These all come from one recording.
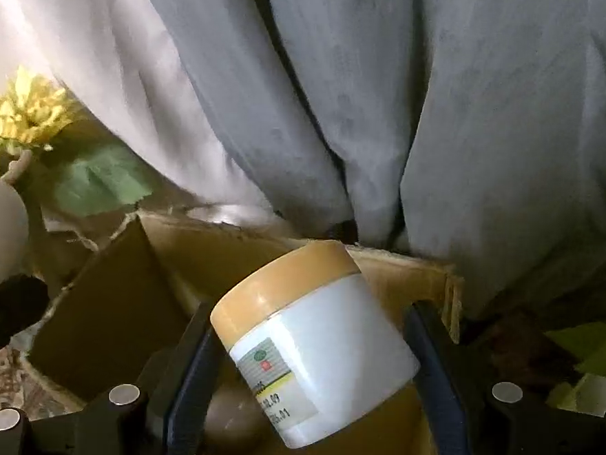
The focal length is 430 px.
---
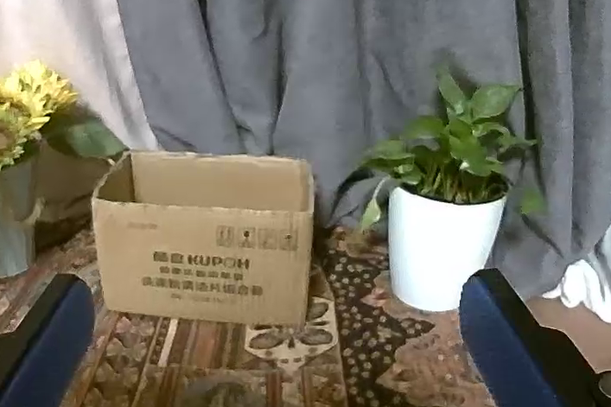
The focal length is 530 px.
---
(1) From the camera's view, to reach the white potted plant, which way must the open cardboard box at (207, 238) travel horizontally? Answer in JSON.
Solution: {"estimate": "right"}
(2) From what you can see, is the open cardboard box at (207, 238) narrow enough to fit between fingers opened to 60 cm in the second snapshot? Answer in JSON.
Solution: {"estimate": true}
